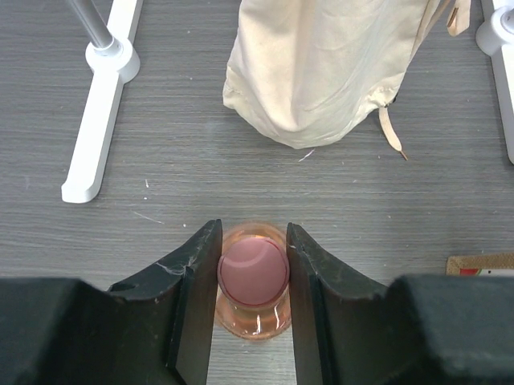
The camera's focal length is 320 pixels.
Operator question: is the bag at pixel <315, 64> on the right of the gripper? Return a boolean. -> true
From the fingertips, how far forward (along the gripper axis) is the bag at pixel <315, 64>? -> 0.083 metres
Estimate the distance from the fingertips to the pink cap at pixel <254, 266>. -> 0.034 metres
